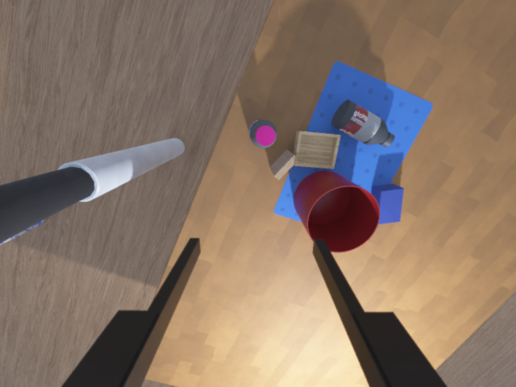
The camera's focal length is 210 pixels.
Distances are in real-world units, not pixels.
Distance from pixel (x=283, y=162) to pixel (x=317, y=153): 10.3 cm
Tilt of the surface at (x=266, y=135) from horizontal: 0 deg
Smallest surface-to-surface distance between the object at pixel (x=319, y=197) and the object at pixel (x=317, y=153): 1.0 cm
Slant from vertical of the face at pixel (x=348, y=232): 0 deg
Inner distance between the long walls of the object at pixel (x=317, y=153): 6.1 cm
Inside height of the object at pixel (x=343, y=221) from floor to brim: 12.0 cm
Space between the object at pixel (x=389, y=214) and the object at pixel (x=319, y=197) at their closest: 5.3 cm
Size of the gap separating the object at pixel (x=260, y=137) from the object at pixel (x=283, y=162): 4.8 cm
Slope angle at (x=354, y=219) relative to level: 90 deg
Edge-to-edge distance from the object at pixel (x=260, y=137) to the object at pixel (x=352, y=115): 12.7 cm
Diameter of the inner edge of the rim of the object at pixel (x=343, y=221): 13.8 cm
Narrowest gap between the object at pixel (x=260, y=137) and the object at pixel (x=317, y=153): 5.7 cm
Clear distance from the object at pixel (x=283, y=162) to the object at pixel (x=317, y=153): 0.6 cm
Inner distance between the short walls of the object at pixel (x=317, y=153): 7.8 cm
